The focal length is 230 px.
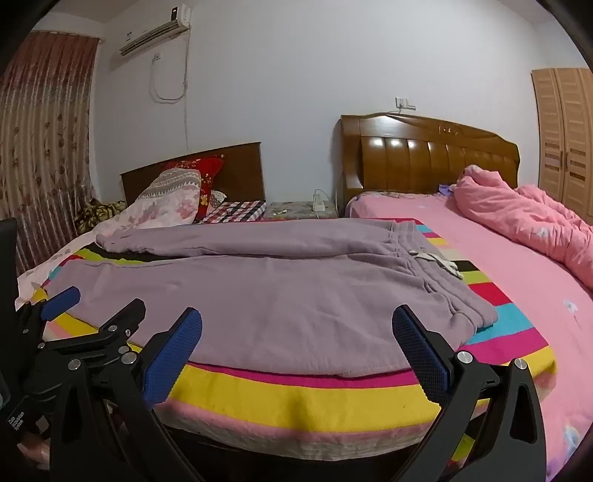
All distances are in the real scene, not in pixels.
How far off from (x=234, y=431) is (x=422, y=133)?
185.5 centimetres

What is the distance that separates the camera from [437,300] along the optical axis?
0.247m

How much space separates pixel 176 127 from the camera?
5.140ft

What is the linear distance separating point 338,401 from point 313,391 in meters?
0.024

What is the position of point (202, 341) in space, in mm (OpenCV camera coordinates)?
(-108, 108, 229)

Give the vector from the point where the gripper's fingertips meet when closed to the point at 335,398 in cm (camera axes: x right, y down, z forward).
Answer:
(3.0, 9.0, 3.0)

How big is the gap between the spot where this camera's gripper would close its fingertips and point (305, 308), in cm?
14.9

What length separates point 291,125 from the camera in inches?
60.73

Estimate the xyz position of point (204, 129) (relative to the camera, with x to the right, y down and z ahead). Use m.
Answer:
(-0.750, -0.933, 1.576)

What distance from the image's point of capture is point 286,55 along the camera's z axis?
4.307ft

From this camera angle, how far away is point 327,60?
1311 millimetres

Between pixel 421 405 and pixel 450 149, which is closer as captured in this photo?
pixel 421 405

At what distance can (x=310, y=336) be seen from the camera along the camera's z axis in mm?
228

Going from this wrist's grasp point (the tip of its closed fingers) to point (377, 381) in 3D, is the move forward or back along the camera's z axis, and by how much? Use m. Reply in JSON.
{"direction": "forward", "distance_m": 0.039}

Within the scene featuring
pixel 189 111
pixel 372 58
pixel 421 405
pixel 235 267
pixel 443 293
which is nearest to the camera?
pixel 421 405

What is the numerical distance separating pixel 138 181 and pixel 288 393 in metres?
2.278

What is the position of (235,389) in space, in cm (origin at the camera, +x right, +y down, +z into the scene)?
(-5.6, 13.0, 17.4)

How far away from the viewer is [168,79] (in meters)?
1.378

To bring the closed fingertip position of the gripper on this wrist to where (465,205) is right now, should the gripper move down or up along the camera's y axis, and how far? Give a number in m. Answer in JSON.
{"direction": "up", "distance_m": 0.242}

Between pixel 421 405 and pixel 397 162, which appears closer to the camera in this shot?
pixel 421 405

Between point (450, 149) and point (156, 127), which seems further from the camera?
point (156, 127)

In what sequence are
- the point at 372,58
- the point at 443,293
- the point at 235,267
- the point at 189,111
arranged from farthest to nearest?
the point at 189,111
the point at 372,58
the point at 235,267
the point at 443,293

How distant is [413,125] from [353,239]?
1.510 metres

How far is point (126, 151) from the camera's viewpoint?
164.1 centimetres

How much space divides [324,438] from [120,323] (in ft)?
0.536

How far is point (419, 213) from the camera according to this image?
1.011 metres

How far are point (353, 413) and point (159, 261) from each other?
0.444m
